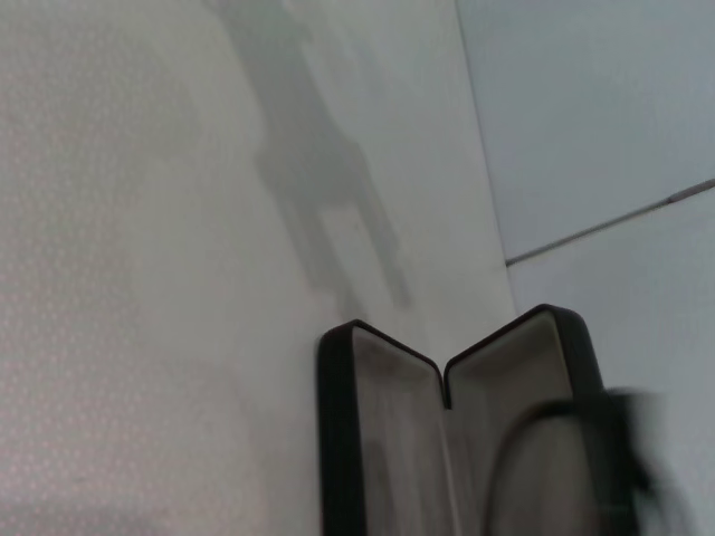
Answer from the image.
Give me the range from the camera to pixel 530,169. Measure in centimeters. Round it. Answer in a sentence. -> The camera is 50 cm from pixel 530,169.
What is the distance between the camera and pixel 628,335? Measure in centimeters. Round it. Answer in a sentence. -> It's 43 cm away.
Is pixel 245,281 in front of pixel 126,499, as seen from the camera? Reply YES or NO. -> NO
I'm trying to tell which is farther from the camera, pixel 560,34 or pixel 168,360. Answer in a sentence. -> It would be pixel 560,34.
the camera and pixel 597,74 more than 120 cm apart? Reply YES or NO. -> NO
